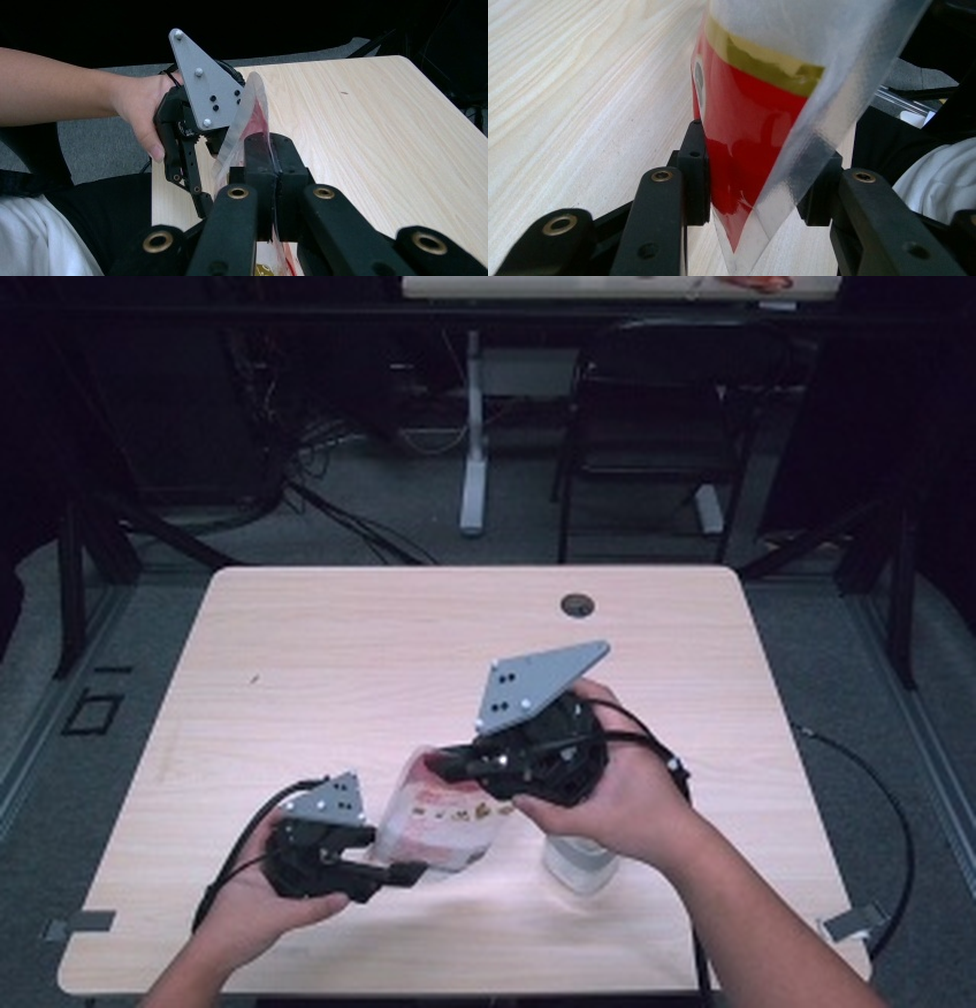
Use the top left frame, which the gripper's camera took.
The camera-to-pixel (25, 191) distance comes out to 39.0 cm.
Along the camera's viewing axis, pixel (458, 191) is 38.8 cm out.
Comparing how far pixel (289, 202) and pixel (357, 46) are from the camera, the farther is pixel (357, 46).
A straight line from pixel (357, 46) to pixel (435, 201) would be 143.7 cm long.
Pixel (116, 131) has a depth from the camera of 115.8 cm.
